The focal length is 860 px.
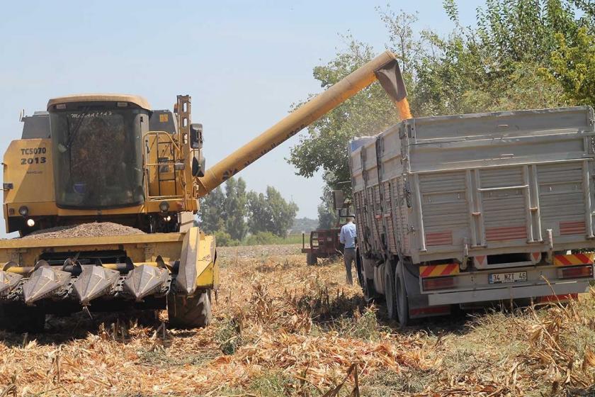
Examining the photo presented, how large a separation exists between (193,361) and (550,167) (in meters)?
5.12

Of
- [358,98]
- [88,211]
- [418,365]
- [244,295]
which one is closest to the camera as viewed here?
[418,365]

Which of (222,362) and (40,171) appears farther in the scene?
(40,171)

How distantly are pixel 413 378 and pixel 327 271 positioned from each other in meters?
16.2

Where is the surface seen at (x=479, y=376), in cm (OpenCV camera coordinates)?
(153, 150, 728)

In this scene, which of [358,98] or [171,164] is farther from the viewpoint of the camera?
[358,98]

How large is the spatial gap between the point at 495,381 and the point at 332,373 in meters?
1.41

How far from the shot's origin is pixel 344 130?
32344 millimetres

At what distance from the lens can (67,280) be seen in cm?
1045

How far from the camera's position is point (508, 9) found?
2428cm

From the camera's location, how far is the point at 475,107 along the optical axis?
891 inches

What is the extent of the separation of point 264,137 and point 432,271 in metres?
4.82

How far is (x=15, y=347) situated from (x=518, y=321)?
6.01m

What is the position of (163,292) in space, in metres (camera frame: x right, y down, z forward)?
(-1.63, 1.14, 10.52)

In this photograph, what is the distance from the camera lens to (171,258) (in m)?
11.2

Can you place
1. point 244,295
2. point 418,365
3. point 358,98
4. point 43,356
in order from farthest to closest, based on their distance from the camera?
1. point 358,98
2. point 244,295
3. point 43,356
4. point 418,365

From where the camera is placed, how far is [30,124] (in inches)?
514

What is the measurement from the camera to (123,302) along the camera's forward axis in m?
11.4

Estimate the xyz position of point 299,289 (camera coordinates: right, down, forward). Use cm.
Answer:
(4, 182, 1723)

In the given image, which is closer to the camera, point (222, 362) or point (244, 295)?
point (222, 362)

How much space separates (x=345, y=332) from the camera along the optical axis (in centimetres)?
1054

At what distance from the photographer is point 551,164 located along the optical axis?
11008 mm

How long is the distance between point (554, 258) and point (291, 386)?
17.3 ft
